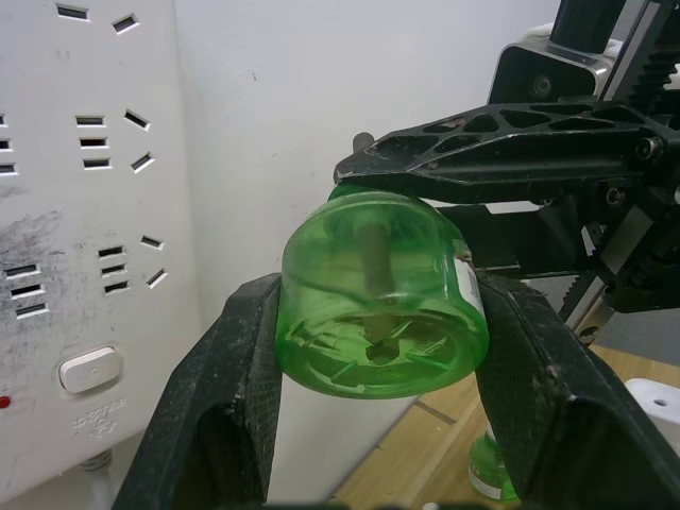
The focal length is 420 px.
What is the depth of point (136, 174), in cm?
14.9
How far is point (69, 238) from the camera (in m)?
0.137
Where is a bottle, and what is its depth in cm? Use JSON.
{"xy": [380, 312], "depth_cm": 7.1}
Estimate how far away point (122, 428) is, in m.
0.165
